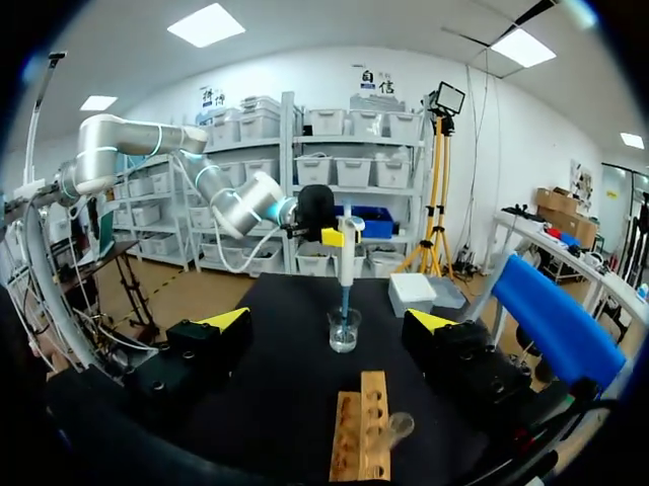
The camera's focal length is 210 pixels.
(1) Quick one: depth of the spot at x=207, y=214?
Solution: 191.1cm
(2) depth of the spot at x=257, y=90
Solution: 196.5cm
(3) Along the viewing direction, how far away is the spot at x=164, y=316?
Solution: 137.9cm
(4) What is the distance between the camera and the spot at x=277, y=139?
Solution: 163.8cm
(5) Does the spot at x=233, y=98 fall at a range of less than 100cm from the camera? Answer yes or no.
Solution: No
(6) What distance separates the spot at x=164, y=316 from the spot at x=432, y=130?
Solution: 293.2cm
